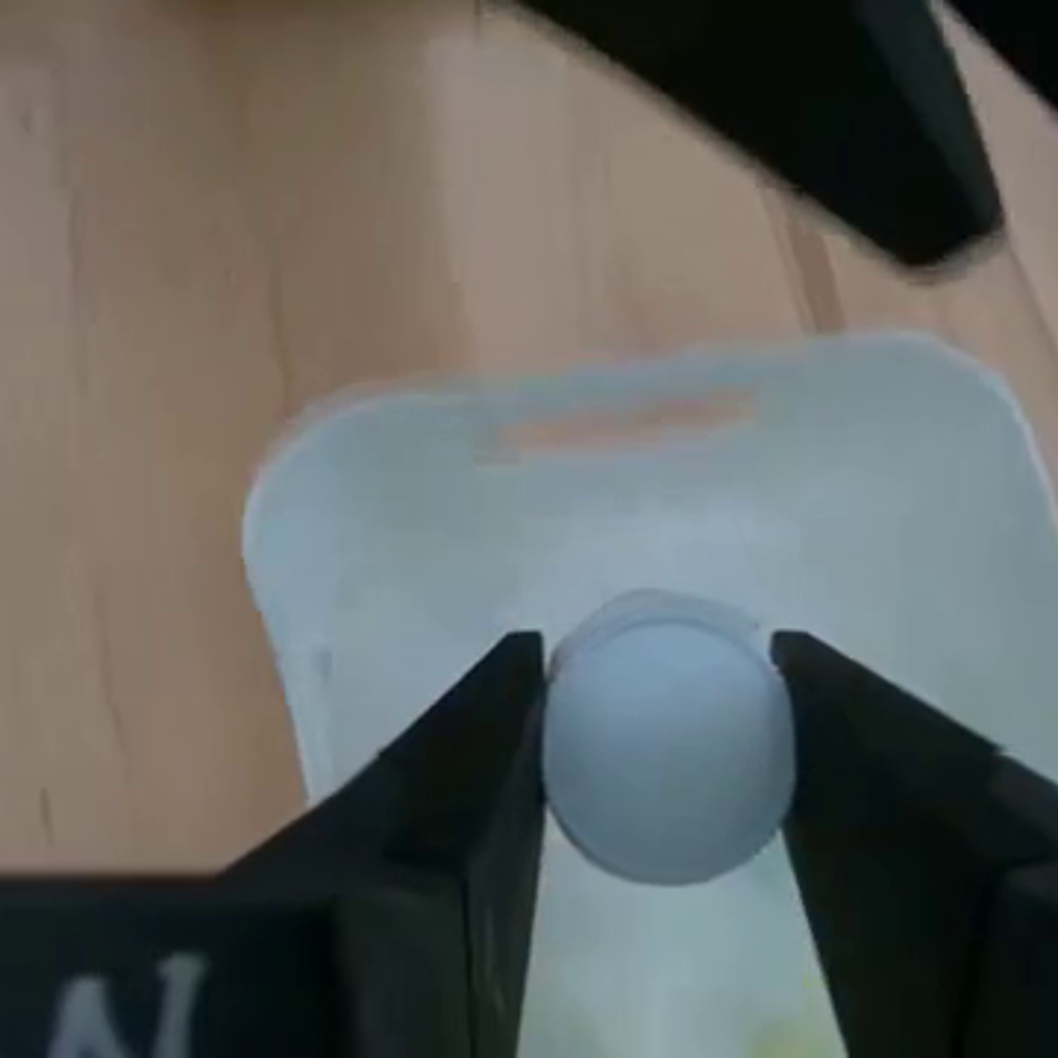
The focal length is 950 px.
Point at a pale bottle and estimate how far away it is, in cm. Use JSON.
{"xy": [656, 745], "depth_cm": 9.2}
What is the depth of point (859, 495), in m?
0.245
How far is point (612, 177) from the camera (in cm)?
26.7
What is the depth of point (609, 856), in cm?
9.0
